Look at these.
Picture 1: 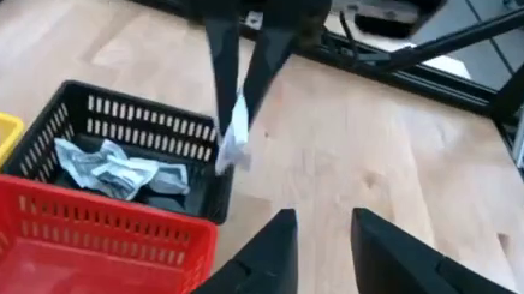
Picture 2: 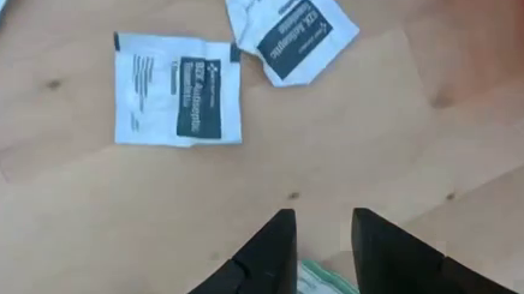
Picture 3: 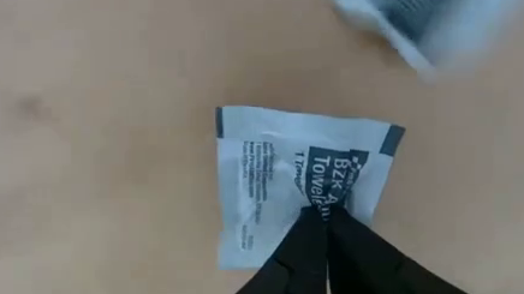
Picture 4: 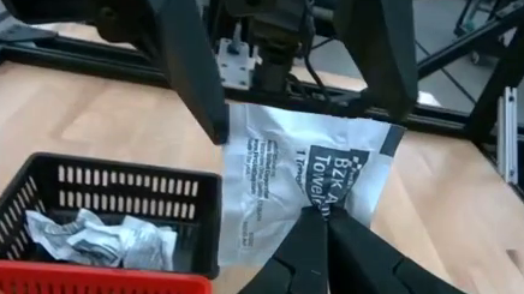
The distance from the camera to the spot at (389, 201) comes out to 458 millimeters.
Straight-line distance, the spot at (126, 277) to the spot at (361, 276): 211 millimeters.
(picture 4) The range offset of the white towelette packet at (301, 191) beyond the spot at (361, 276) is 39 millimeters.
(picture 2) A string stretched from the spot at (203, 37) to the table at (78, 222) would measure 98 millimeters.
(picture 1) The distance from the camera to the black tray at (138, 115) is 357 millimeters.
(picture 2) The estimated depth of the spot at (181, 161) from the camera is 179 millimeters.
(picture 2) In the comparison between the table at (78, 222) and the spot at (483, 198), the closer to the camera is the table at (78, 222).
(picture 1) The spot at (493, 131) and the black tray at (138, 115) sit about 550 millimeters from each other.
